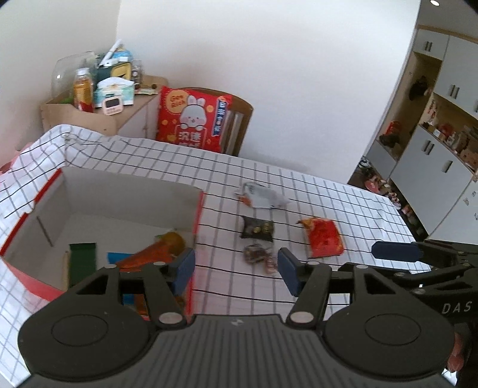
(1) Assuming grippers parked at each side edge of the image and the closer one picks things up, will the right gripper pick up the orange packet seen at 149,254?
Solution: no
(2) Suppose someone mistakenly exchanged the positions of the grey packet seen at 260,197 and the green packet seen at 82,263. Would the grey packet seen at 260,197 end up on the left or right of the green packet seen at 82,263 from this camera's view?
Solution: left
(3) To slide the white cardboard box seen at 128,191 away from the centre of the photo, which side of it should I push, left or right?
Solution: right
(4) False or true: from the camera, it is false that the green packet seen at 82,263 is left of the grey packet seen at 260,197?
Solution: false
